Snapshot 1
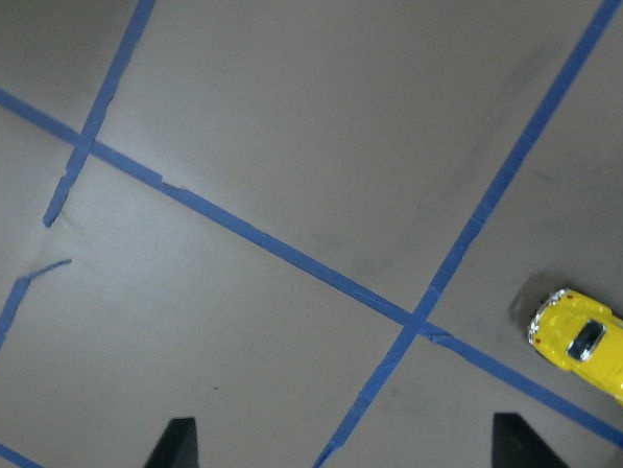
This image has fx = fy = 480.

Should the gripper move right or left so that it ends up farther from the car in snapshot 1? left
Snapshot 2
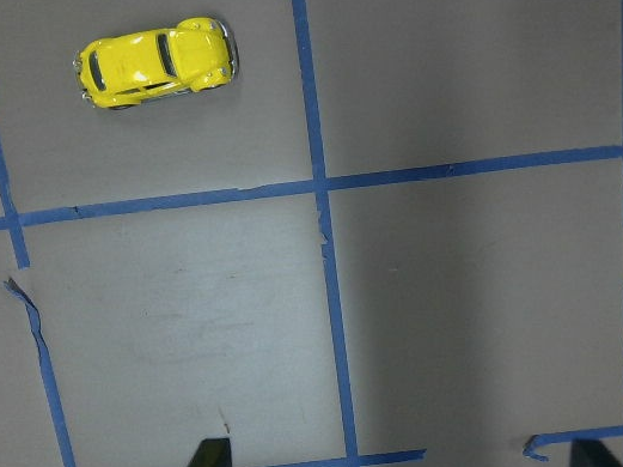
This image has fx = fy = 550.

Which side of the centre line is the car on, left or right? left
